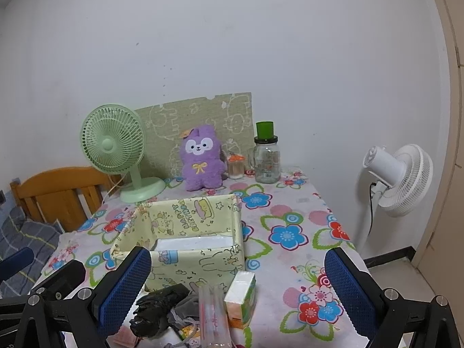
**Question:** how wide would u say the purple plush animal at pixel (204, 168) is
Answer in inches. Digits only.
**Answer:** 4.9

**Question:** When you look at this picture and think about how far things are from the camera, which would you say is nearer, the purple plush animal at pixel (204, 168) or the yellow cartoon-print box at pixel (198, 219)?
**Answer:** yellow cartoon-print box

